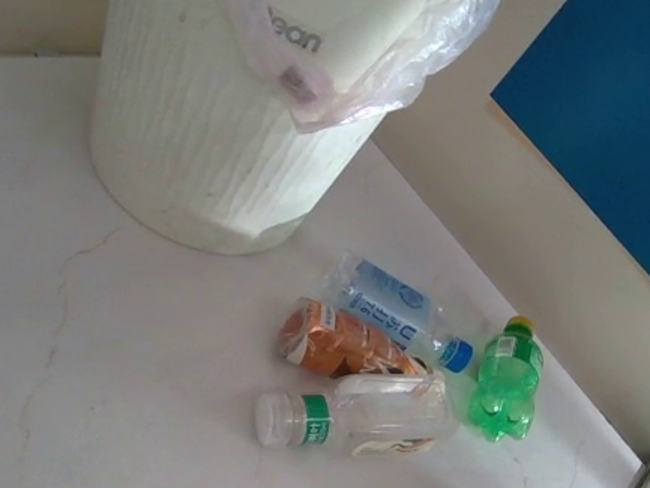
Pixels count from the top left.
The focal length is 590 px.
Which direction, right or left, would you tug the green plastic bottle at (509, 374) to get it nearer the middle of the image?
left
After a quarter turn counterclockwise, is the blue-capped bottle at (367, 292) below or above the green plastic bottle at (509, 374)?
below
